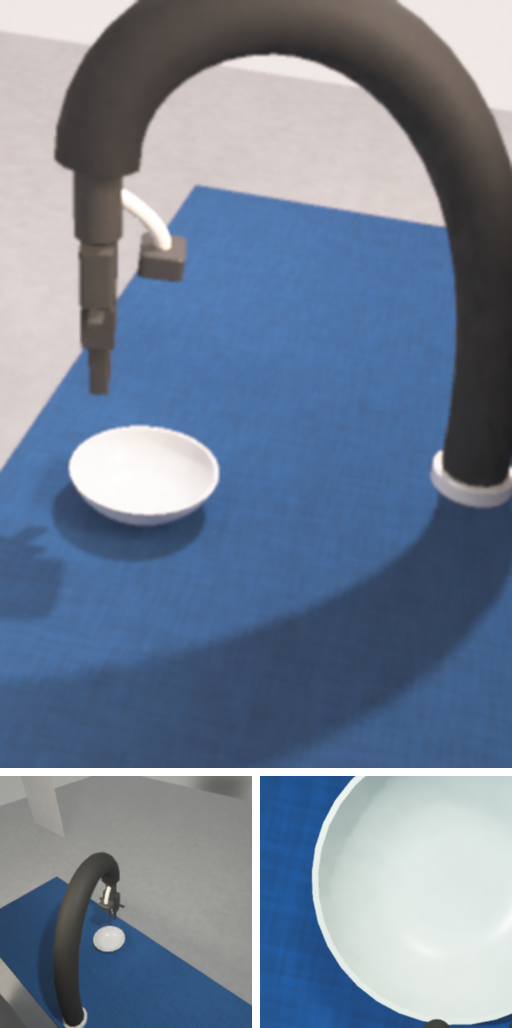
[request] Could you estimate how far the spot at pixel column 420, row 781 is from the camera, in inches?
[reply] approx. 9.1 inches
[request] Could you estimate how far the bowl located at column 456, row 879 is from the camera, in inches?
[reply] approx. 9.8 inches
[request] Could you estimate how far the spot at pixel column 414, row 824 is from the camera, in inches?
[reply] approx. 9.8 inches
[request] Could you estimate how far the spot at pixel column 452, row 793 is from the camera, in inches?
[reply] approx. 9.4 inches
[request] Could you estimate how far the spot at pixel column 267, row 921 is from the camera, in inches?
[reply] approx. 10.6 inches
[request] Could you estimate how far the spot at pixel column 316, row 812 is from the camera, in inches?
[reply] approx. 10.3 inches
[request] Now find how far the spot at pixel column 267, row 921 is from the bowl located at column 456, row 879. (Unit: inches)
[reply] approx. 4.7 inches
